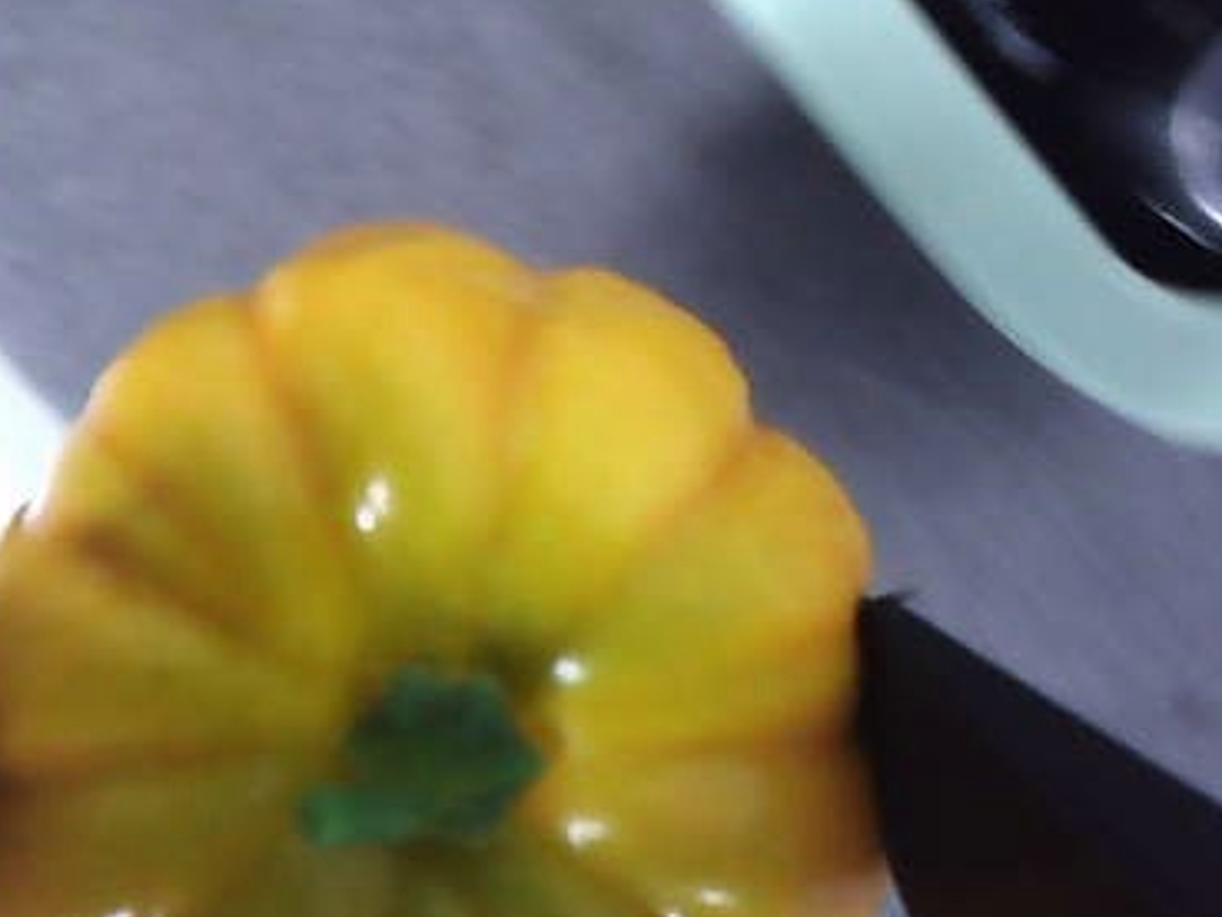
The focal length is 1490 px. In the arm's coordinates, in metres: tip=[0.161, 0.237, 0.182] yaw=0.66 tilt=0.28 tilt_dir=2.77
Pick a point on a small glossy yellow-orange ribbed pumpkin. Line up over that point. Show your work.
Small glossy yellow-orange ribbed pumpkin: pixel (416, 649)
Spot straight below the gripper: (420, 657)
Gap right in the image ≈ 0.002 m
Gap up in the image ≈ 0.009 m
Image right, in the arm's axes = (cos(yaw), sin(yaw)) = (cos(0.66), sin(0.66)) = (0.790, 0.613)
Image up, in the arm's axes = (-sin(yaw), cos(yaw)) = (-0.613, 0.790)
Move = gap right * image right + gap up * image up = 0.002 * (0.790, 0.613) + 0.009 * (-0.613, 0.790) = (-0.004, 0.008) m
Target = tip + move = (0.161, 0.237) + (-0.004, 0.008) = (0.157, 0.245) m
Length of the move = sqrt((-0.004)^2 + 0.008^2) = 0.009 m
Lined up before the move (within 0.02 m)? 0.009 < 0.02, so yes
